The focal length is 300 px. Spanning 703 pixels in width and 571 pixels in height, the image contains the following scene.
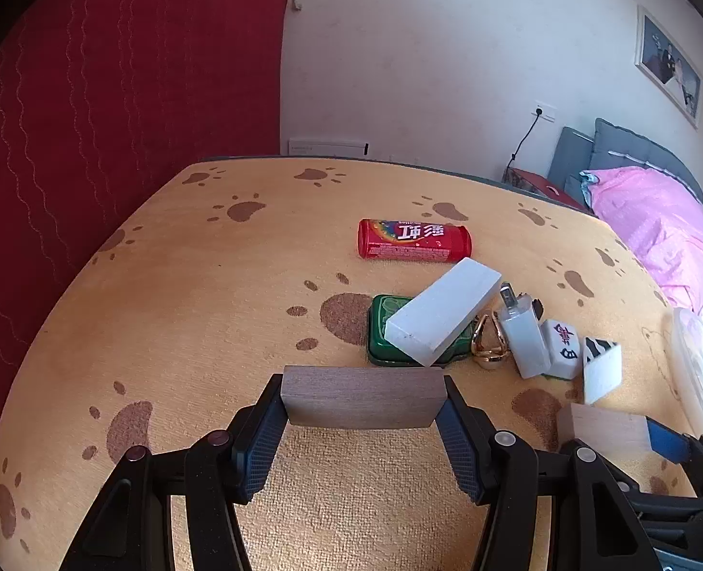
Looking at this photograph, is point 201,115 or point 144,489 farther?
point 201,115

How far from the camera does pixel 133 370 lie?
5.64 inches

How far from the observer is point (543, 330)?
0.576 feet

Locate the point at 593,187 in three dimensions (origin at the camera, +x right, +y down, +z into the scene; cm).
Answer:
(124.6, -53.6, 109.6)

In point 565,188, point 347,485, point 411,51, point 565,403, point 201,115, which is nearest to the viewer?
point 347,485

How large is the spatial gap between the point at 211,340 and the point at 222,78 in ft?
2.228

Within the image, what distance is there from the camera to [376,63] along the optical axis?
3.675 ft

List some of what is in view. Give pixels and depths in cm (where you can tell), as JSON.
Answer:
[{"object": "dark wooden block", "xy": [363, 396], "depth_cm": 9.8}, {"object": "gold ring", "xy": [489, 345]}, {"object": "long white block", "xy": [444, 311], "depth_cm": 15.2}, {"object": "red candy tube", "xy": [415, 240], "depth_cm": 22.2}, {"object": "red curtain", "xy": [95, 121]}, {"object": "green tin", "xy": [378, 332], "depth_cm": 16.1}]

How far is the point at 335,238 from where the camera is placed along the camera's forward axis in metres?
0.256

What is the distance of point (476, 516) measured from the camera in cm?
10.1

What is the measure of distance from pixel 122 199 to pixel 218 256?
209 millimetres

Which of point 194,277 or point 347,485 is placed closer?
point 347,485

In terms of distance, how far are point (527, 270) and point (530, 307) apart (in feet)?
0.417

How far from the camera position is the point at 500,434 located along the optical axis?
70 millimetres

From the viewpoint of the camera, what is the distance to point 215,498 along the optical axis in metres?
0.049

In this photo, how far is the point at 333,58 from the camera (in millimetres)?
1105

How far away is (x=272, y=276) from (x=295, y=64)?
1.404 metres

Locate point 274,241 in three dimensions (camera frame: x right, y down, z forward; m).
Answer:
(-0.066, -0.038, 0.248)
